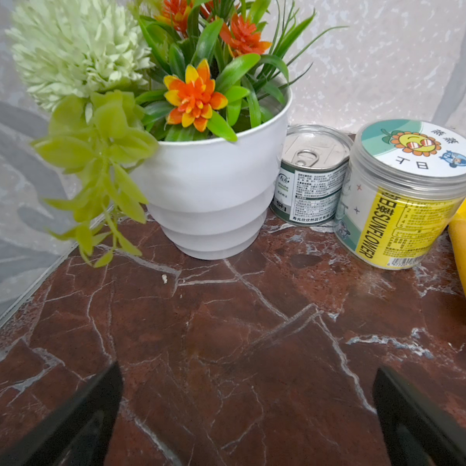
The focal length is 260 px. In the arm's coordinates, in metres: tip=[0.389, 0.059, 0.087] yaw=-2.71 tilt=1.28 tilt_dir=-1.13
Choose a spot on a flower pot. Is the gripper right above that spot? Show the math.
Flower pot: at (214, 202)
Where the gripper would land: (250, 431)
Error right in the image ≈ -0.021 m
Error up in the image ≈ 0.099 m
Image right, in the arm's axes = (cos(yaw), sin(yaw)) = (cos(-2.71), sin(-2.71)) = (-0.908, -0.418)
Image up, in the arm's axes = (-sin(yaw), cos(yaw)) = (0.418, -0.908)
Move = error right × image right + error up × image up = -0.021 × (-0.908, -0.418) + 0.099 × (0.418, -0.908) = (0.060, -0.081) m
Goal = tip + move = (0.389, 0.059) + (0.060, -0.081) = (0.449, -0.022) m
Length of the move = √(0.060² + (-0.081)²) = 0.101 m
Lined up (within 0.02 m)? 0.101 ≥ 0.02, so no
